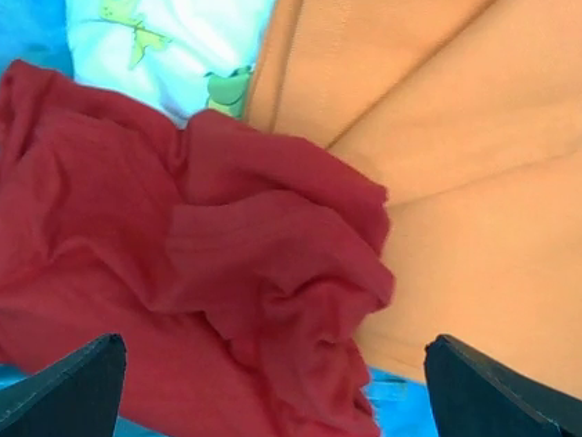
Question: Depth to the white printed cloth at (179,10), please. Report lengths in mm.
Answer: 296

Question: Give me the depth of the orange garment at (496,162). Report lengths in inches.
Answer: 10.8

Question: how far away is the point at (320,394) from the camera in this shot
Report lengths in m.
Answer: 0.256

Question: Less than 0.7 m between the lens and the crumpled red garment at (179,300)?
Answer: Yes

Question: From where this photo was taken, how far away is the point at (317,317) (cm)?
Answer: 25.4

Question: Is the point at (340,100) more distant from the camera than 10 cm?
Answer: Yes

